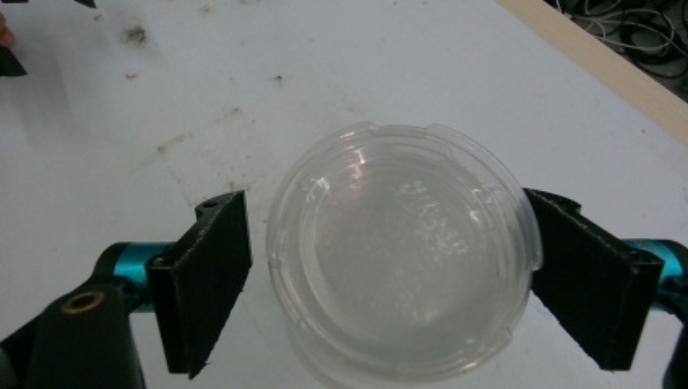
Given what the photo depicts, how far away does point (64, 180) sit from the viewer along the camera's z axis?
0.276 meters

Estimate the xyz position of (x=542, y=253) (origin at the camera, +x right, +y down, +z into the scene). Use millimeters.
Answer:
(51, 15, 90)

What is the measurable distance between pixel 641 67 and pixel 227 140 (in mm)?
1465

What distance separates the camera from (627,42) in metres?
1.222

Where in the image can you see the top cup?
(401, 250)

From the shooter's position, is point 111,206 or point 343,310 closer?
point 343,310

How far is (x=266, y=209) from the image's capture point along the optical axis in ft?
0.865

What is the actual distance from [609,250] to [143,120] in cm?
33.1

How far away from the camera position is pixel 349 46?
0.342 m

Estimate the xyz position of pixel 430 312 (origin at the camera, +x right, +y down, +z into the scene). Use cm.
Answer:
(2.2, 3.0, 8.8)

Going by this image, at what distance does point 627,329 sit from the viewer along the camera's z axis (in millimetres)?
68

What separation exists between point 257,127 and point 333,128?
6.5 centimetres

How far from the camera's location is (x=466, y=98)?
312 millimetres

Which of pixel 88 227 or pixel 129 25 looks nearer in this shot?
pixel 88 227

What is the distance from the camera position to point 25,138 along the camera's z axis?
0.294 meters

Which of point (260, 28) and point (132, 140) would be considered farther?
point (260, 28)

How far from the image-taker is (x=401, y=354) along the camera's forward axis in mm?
86

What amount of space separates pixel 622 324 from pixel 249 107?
293 millimetres
